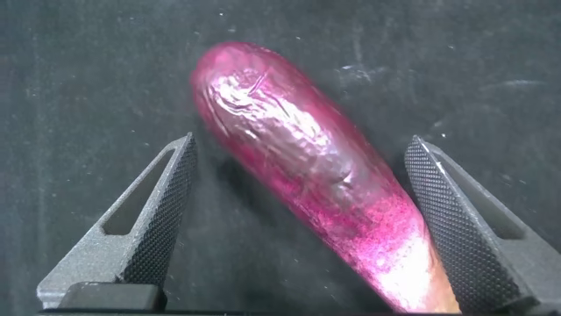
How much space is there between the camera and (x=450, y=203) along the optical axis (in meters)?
0.089

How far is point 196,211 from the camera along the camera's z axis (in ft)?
0.465

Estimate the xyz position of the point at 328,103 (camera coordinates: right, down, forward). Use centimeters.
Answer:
(1.8, -2.1, 10.6)

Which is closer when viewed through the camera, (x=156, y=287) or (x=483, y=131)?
(x=156, y=287)

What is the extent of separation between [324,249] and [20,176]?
0.170 meters

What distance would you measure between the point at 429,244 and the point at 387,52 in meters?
0.086

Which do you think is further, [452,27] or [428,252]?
[452,27]

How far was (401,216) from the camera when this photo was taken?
96mm

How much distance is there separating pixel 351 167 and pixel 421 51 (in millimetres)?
74

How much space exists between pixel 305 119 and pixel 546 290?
75 millimetres

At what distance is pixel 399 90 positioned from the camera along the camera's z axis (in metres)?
0.129

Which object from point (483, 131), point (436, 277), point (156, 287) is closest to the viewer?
point (156, 287)

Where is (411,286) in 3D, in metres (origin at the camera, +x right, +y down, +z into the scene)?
(0.045, 0.042, 0.095)

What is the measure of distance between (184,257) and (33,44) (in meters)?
0.146

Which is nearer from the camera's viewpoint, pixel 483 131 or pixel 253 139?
pixel 253 139

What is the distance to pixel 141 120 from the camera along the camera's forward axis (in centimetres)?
14.8

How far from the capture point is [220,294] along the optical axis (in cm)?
13.8

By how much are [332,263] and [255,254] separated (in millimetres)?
36

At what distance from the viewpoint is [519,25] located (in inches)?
4.81

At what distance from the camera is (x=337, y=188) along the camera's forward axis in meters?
0.095

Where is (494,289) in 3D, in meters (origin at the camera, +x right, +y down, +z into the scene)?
(0.053, 0.032, 0.069)

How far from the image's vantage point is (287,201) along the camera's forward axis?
0.104 m

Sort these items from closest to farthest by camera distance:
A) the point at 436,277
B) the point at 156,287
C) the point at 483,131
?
the point at 156,287
the point at 436,277
the point at 483,131
